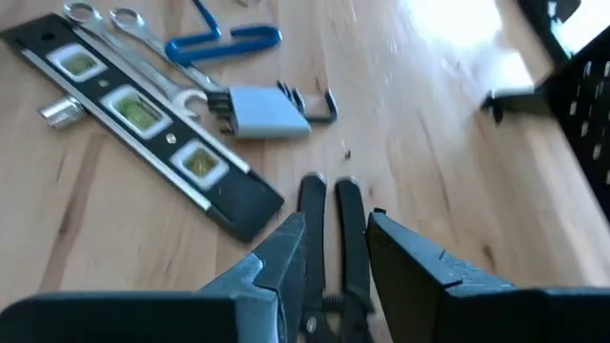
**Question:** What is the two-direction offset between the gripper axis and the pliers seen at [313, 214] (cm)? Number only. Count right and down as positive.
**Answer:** (-0.9, 4.4)

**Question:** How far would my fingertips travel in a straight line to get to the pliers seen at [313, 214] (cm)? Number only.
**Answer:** 10.0

